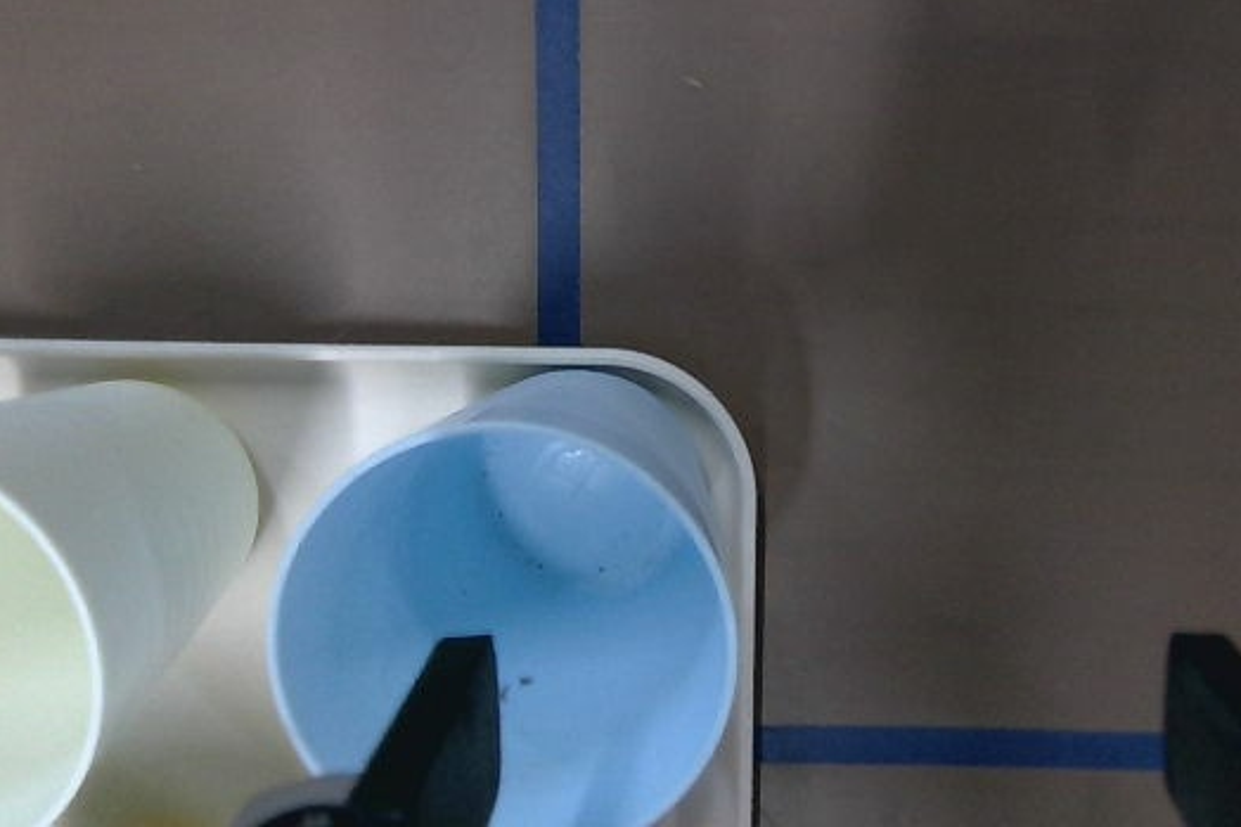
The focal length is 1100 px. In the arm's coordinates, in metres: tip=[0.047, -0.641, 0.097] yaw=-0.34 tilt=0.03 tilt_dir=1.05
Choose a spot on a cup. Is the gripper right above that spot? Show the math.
Cup: at (121, 484)
Going straight down, the gripper lands at: (810, 469)
Gap right in the image ≈ -0.130 m
Gap up in the image ≈ 0.016 m
Image right, in the arm's axes = (cos(yaw), sin(yaw)) = (cos(-0.34), sin(-0.34)) = (0.943, -0.333)
Image up, in the arm's axes = (-sin(yaw), cos(yaw)) = (0.333, 0.943)
Move = gap right × image right + gap up × image up = -0.130 × (0.943, -0.333) + 0.016 × (0.333, 0.943) = (-0.117, 0.058) m
Target = tip + move = (0.047, -0.641) + (-0.117, 0.058) = (-0.070, -0.583) m
Distance to move = √((-0.117)² + 0.058²) = 0.131 m
Lined up (within 0.02 m)? 0.131 ≥ 0.02, so no
